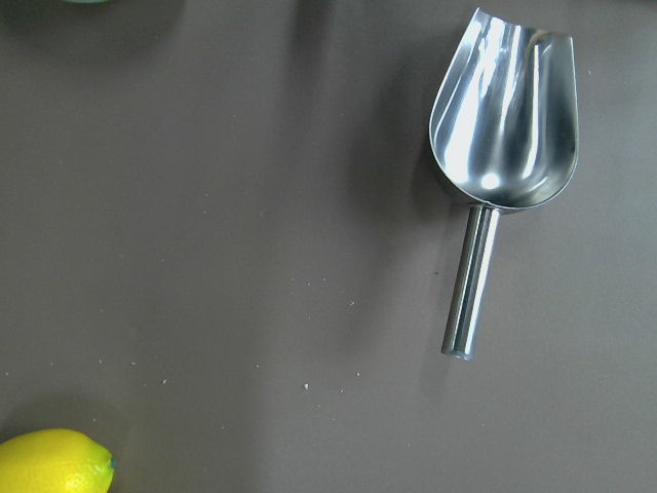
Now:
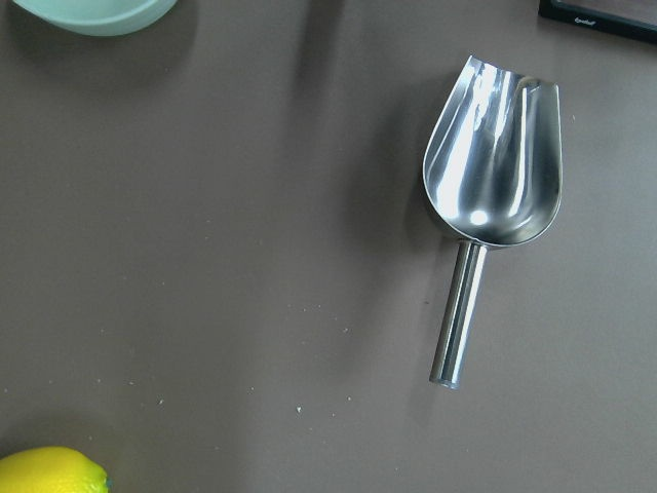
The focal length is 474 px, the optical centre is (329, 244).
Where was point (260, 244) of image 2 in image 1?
[260, 217]
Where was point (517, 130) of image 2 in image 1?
[530, 88]
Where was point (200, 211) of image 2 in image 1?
[197, 184]
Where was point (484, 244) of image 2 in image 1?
[496, 208]
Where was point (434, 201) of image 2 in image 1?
[443, 165]
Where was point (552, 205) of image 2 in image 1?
[568, 165]
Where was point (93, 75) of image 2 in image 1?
[81, 45]
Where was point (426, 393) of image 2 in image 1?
[438, 366]
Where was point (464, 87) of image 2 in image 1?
[471, 44]
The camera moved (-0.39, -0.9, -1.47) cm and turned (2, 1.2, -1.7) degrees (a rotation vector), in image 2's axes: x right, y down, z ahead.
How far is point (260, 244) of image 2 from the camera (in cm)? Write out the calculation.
In image 1: (260, 217)
Lens distortion: small
With the camera's turn undone = (260, 217) rotated by (-2, -1.2, 1.7) degrees = (251, 231)
Parallax in y = 231 − 244 = -13 px
Pixels from centre = 231 − 244 = -13 px
Depth = (focal length × move down − pixels from centre × move ahead) / parallax = (474 × (-0.9) − (-13) × (-1.47)) / (-13) = (-426.6 − 19.11) / (-13) = -445.71 / (-13) = 34.3 cm
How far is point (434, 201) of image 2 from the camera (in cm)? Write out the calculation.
In image 1: (443, 165)
Lens distortion: small
With the camera's turn undone = (443, 165) rotated by (-2, -1.2, 1.7) degrees = (434, 185)
Parallax in y = 185 − 201 = -16 px
Pixels from centre = 185 − 244 = -59 px
Depth = (focal length × move down − pixels from centre × move ahead) / parallax = (474 × (-0.9) − (-59) × (-1.47)) / (-16) = (-426.6 − 86.73) / (-16) = -513.33 / (-16) = 32.1 cm
